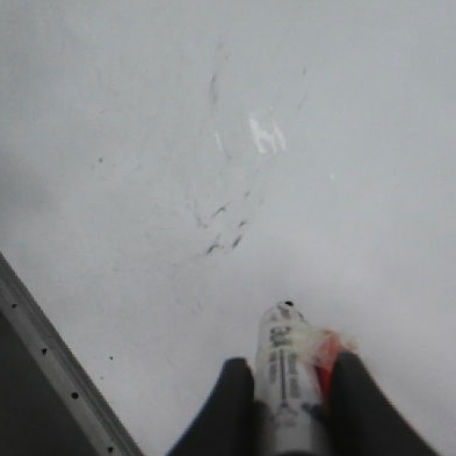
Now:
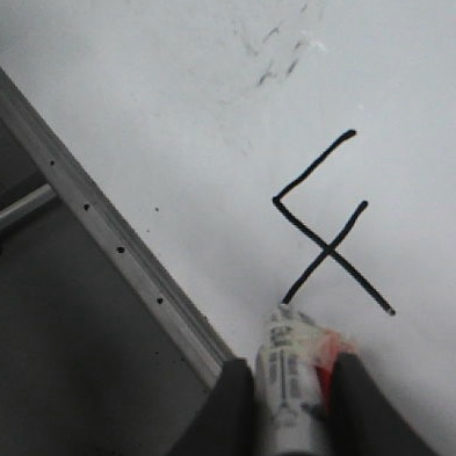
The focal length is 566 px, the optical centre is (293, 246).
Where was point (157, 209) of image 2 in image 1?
[111, 358]
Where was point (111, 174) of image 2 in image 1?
[70, 321]
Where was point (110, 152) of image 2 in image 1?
[70, 300]
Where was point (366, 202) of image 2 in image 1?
hidden
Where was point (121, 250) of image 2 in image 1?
[75, 395]
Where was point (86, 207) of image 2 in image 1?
[44, 351]
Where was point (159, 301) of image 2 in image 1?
[110, 449]
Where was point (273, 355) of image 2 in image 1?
moved
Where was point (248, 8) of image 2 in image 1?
[200, 187]
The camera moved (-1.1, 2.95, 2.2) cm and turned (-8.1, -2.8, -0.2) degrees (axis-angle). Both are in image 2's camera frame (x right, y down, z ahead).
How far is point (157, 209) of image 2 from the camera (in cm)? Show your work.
Same point in image 1: (111, 358)
Lens distortion: small
Corrected for the turn = (111, 358) rotated by (8.1, 2.8, 0.2) degrees = (144, 275)
Parallax in y = 275 - 209 = 66 px
Pixels from centre = 275 - 246 = 29 px
Depth = (focal length · move down - pixels from centre · move ahead) / parallax = (566 · 2.95 - 29 · 2.2) / 66 = (1669.7 - 63.8) / 66 = 1605.9 / 66 = 24.3 cm
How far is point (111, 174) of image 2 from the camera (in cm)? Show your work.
Same point in image 1: (70, 321)
Lens distortion: small
Corrected for the turn = (70, 321) rotated by (8.1, 2.8, 0.2) degrees = (103, 239)
Parallax in y = 239 - 174 = 65 px
Pixels from centre = 239 - 246 = -7 px
Depth = (focal length · move down - pixels from centre · move ahead) / parallax = (566 · 2.95 - (-7) · 2.2) / 65 = (1669.7 - (-15.4)) / 65 = 1685.1 / 65 = 25.9 cm
